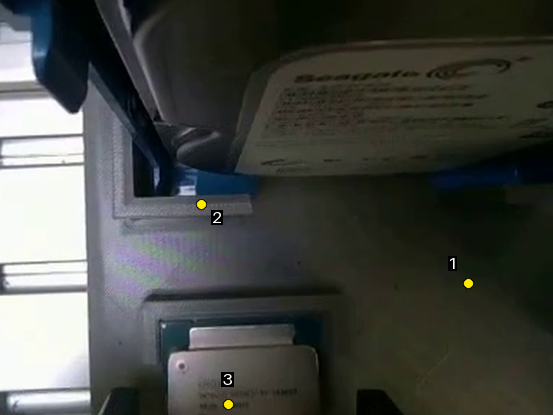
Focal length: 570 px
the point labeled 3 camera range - 15 cm
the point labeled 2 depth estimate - 13 cm
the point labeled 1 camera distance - 18 cm
